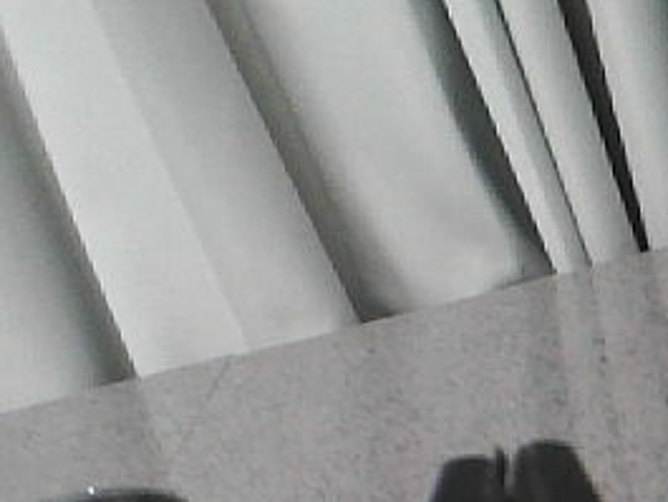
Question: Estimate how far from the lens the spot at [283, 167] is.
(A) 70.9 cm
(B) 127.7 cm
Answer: (A) 70.9 cm

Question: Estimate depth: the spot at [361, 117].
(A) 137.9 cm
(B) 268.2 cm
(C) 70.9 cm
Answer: (C) 70.9 cm

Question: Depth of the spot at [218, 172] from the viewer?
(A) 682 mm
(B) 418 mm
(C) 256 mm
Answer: (A) 682 mm

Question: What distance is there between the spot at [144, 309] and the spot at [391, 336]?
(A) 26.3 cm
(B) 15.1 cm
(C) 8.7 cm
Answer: (B) 15.1 cm

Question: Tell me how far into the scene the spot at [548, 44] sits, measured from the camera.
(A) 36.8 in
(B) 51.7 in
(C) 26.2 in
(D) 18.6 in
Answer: (C) 26.2 in

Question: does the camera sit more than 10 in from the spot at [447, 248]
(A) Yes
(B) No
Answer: (A) Yes

